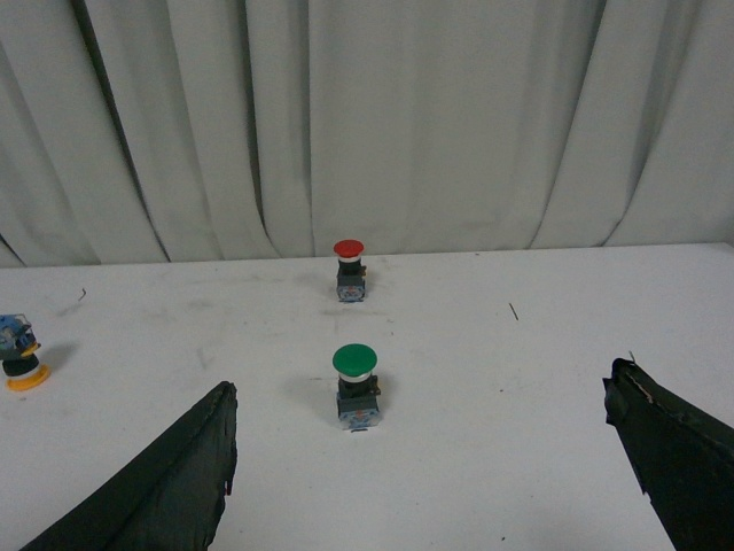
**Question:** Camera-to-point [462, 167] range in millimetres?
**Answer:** 611

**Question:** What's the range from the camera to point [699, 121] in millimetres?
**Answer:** 571

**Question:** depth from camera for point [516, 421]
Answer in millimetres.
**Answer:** 417

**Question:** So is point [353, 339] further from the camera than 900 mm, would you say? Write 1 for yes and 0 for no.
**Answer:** 0

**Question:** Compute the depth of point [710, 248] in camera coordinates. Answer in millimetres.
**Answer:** 687

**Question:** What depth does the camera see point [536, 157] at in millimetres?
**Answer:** 609

